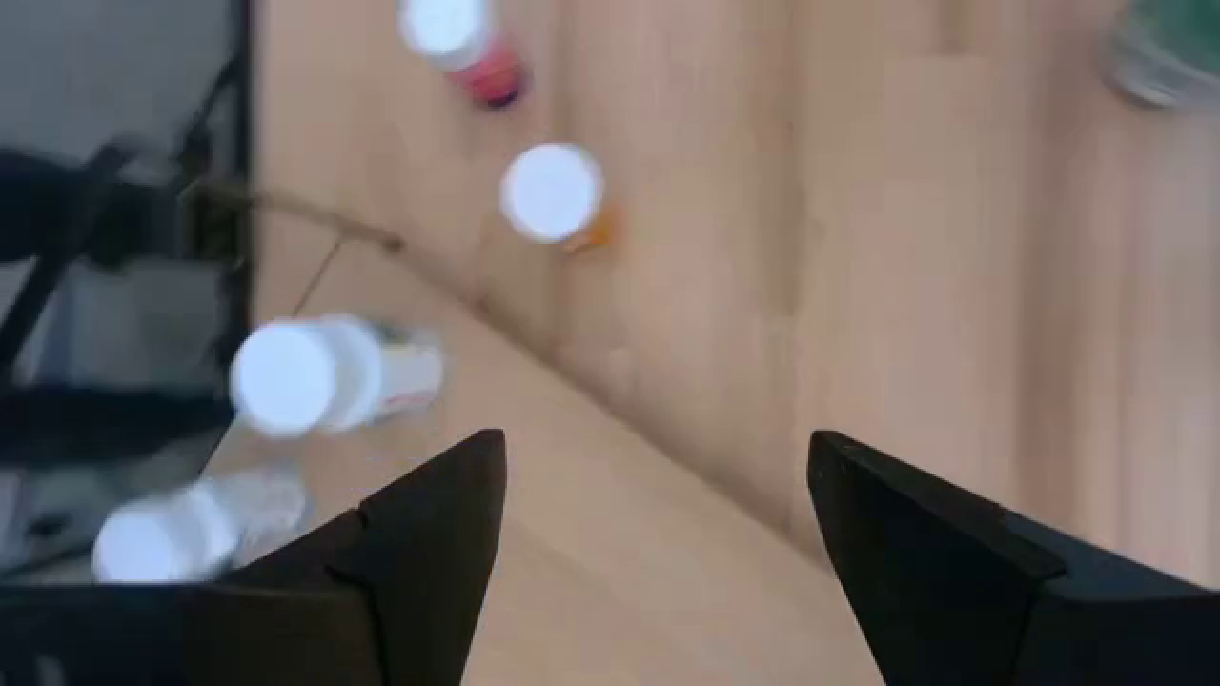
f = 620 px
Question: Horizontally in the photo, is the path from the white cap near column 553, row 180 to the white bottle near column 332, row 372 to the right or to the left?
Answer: left

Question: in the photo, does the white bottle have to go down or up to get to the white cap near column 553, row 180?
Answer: up

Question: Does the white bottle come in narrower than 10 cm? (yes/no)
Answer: Yes

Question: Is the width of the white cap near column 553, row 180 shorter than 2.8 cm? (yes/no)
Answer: No

